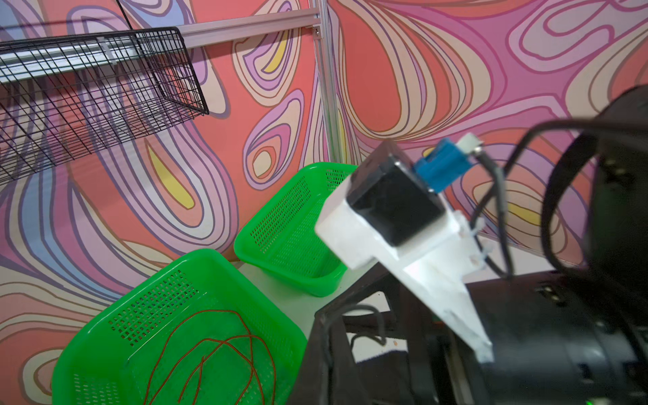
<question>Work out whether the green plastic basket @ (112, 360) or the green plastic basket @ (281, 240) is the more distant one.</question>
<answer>The green plastic basket @ (281, 240).</answer>
